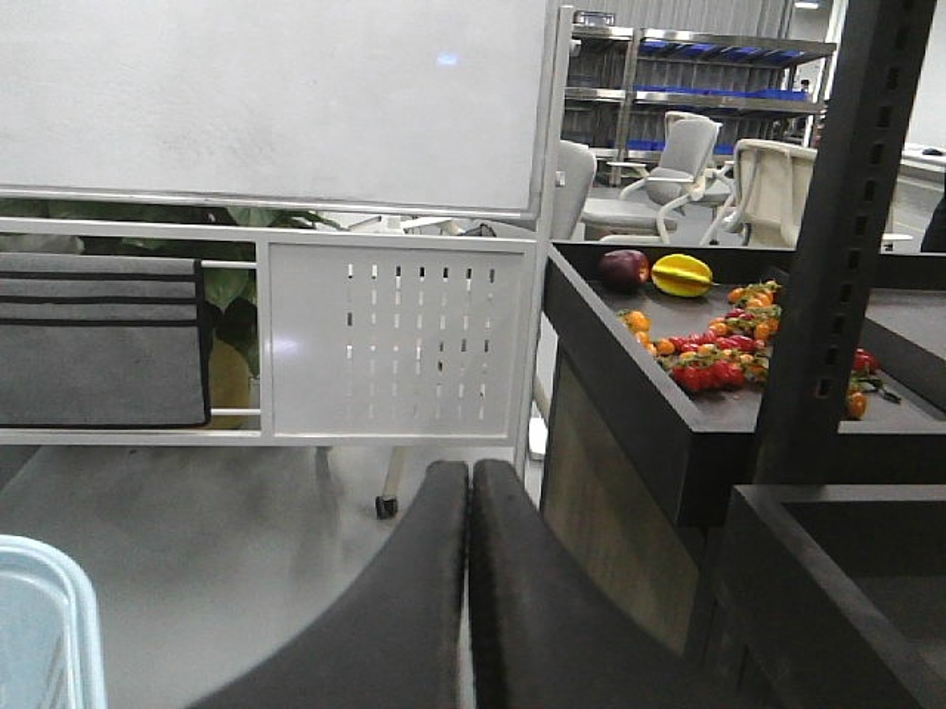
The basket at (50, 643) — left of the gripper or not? yes
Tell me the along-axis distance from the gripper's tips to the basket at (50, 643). 131 millimetres
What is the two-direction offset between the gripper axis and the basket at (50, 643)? left: 167 millimetres; down: 152 millimetres
